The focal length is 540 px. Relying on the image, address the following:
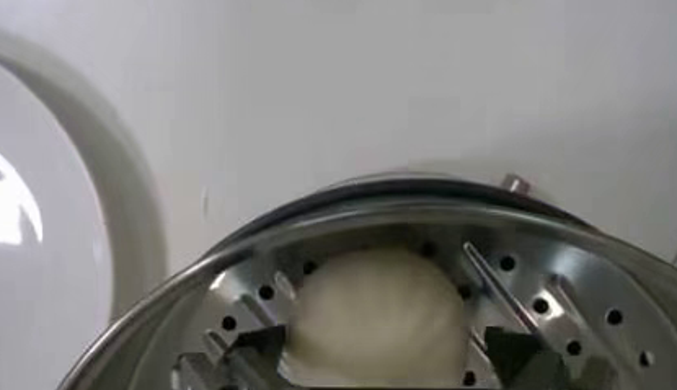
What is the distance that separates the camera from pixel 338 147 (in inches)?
14.88

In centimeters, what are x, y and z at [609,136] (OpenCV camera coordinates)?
(18.9, -4.1, 36.3)

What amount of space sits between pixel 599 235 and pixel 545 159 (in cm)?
19.3

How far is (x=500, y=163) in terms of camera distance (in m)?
0.370

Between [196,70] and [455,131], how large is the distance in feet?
0.609

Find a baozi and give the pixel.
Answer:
(376, 314)

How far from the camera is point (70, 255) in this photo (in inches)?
15.41

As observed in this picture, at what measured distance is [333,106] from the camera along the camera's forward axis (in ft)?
1.231

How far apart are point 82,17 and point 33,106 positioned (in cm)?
7.1

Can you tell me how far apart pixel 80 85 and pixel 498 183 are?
0.302m

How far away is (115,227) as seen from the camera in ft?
1.295

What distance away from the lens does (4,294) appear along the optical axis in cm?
40.5

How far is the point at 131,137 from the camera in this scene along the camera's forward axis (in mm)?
387

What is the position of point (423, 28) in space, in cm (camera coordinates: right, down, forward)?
(5.8, -11.3, 36.6)

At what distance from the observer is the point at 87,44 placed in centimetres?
38.2
